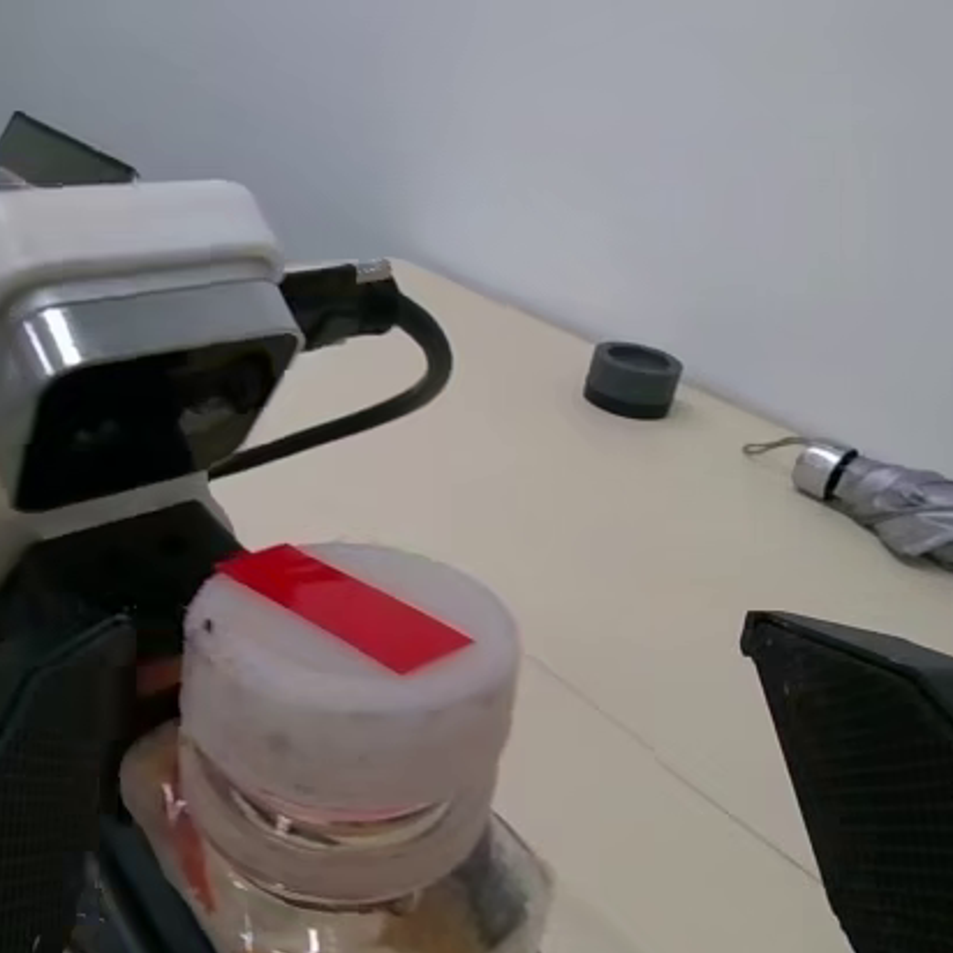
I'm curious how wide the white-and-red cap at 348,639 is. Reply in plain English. 3.9 centimetres
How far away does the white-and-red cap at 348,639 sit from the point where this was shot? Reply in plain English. I'd estimate 10.6 centimetres.
